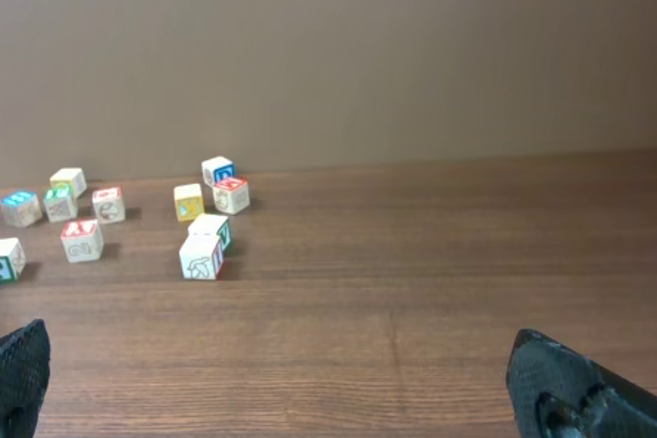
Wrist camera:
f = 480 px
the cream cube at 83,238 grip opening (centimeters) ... 3.7
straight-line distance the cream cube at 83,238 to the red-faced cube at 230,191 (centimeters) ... 15.8
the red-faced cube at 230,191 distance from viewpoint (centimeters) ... 52.8
